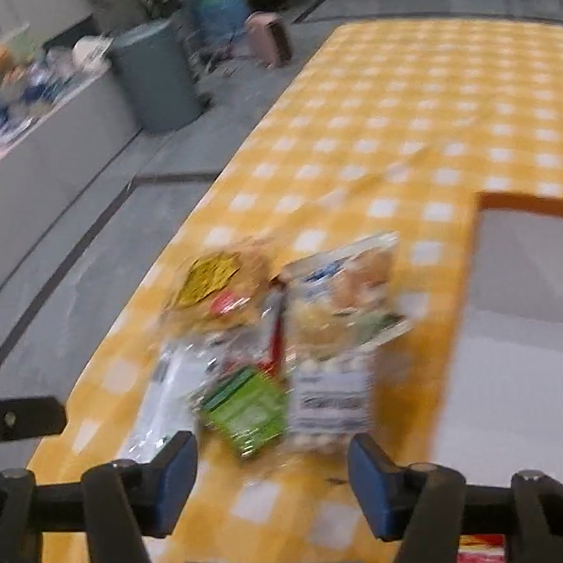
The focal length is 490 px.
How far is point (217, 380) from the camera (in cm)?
34.8
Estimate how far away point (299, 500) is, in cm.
30.3
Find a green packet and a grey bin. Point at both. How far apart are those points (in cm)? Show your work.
Green packet: at (247, 404), depth ~ 33.4 cm
Grey bin: at (152, 69), depth ~ 151.0 cm
Offset across the image ~ 102.9 cm
Depth offset = 151.0 - 33.4 = 117.6 cm
Distance = sqrt(offset across the image**2 + depth offset**2) = sqrt(102.9**2 + 117.6**2) = 156.3 cm
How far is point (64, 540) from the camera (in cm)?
31.0
